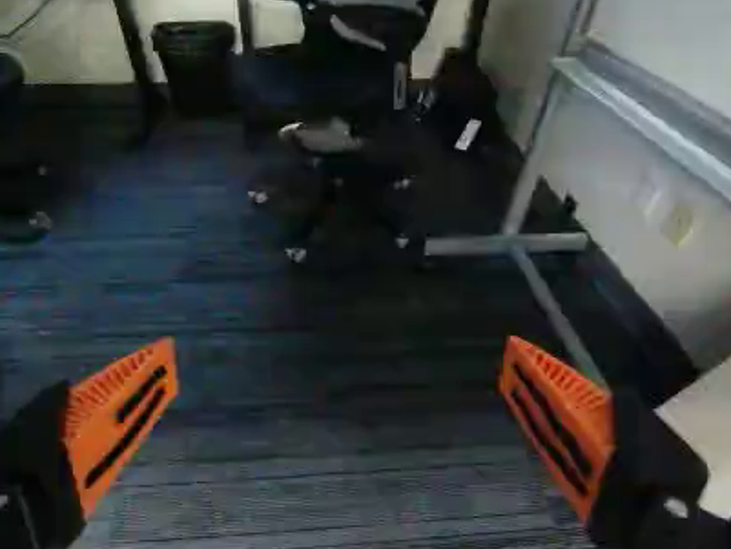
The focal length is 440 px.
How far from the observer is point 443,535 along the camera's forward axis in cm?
89.8

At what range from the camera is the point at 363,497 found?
0.933 m

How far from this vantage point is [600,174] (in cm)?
141.6

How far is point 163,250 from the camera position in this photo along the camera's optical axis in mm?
1419

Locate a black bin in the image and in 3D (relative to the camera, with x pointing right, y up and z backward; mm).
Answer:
(195, 68), at (-819, 997, -1986)

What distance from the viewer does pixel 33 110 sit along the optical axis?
6.840 ft

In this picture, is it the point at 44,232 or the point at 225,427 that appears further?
the point at 44,232

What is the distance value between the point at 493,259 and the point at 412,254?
10.53 inches

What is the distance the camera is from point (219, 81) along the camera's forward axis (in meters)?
2.088

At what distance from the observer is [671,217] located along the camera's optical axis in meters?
1.156

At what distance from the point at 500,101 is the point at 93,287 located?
188.8 cm

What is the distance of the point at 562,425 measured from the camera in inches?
5.60

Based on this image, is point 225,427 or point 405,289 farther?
point 405,289

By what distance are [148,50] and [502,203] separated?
6.284 ft

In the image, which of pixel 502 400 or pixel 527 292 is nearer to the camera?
pixel 502 400

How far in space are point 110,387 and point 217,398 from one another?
1.004 meters

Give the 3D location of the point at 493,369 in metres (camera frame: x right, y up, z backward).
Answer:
(0.331, -0.247, -1.187)

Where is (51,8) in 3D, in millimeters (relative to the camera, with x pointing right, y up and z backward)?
(-1533, 1303, -1922)
